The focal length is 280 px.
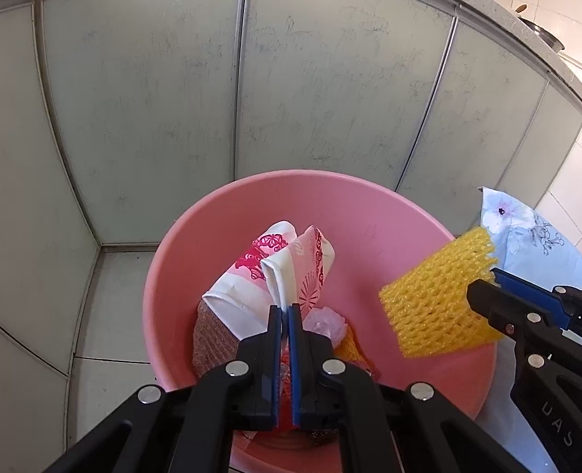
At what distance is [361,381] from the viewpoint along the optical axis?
0.071 meters

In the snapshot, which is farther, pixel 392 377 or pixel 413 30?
pixel 413 30

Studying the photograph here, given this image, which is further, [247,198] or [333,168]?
[333,168]

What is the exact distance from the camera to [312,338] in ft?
0.324

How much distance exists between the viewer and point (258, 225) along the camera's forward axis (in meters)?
0.244

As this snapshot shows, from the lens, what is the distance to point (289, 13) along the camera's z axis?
352 millimetres

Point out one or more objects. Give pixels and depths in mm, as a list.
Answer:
- crushed cup (268, 279): 124 mm

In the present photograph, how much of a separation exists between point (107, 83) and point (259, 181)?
1.339ft

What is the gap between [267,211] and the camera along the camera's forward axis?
239mm

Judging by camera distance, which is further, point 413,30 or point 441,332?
point 413,30

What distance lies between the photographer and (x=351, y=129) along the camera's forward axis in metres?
0.537

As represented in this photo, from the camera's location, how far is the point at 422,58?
42.7cm

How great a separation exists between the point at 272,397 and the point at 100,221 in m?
0.707

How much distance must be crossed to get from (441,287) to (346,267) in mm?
148

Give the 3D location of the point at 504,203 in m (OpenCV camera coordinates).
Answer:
(0.263, -0.043, 0.273)

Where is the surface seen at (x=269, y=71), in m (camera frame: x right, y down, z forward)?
(-0.035, -0.285, 0.426)

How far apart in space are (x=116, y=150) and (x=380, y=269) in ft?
1.721

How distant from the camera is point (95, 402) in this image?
425 mm
